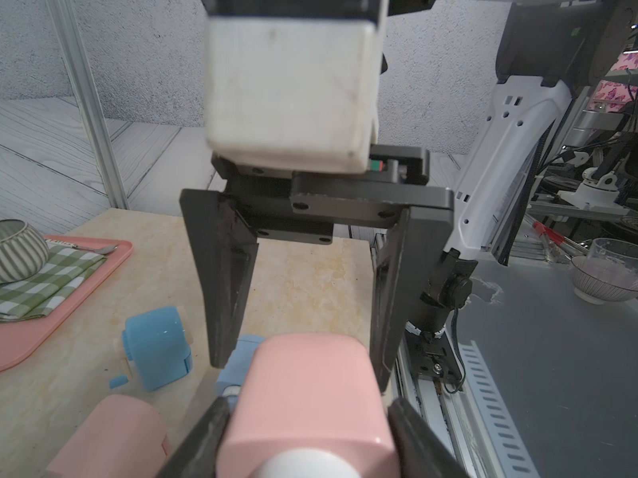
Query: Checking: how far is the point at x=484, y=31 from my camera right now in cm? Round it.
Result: 55
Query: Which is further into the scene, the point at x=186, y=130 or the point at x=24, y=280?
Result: point at x=186, y=130
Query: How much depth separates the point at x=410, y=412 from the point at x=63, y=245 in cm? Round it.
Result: 41
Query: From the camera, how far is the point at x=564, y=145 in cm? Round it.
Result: 59
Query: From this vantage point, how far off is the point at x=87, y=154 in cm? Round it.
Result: 62
